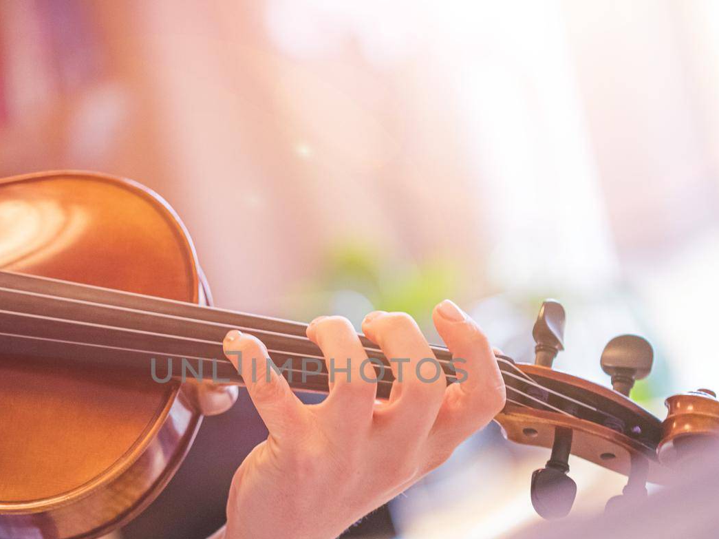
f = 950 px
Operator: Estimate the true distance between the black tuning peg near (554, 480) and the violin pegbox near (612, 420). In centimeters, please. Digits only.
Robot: 4.6
